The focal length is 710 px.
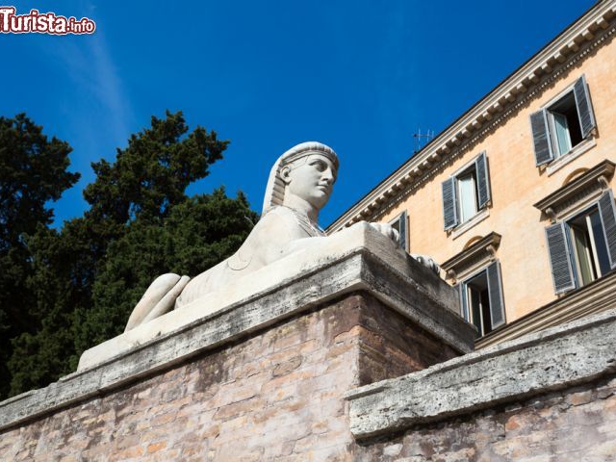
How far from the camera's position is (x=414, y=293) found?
511cm

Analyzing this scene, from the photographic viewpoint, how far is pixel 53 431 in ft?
20.8

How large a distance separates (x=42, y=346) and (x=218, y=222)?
15.6 ft

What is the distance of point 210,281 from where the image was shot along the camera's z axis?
6331 millimetres

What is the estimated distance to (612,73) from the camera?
15.2 m

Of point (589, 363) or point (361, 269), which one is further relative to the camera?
point (361, 269)

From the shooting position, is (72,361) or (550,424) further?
(72,361)

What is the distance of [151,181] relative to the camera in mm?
18534

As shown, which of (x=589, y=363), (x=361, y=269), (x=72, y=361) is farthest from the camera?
(x=72, y=361)

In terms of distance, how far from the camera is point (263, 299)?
5.25 metres

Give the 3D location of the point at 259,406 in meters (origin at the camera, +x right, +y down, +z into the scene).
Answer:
(-0.33, 1.17, 4.73)

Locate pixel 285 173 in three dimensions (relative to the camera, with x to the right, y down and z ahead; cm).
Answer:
(-21, -53, 658)

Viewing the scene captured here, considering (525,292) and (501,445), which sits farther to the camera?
(525,292)

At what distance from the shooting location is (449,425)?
370 cm

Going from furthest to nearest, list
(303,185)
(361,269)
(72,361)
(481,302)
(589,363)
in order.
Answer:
(481,302) > (72,361) > (303,185) > (361,269) > (589,363)

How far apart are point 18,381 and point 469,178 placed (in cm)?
1190

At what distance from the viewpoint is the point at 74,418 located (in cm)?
622

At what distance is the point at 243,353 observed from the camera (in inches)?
203

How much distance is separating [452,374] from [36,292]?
50.5 ft

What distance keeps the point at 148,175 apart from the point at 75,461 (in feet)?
43.5

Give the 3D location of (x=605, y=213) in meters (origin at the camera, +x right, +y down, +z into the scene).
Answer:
(5.70, -0.34, 13.63)

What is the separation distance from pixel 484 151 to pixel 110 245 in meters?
9.51

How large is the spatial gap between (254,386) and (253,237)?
63.7 inches
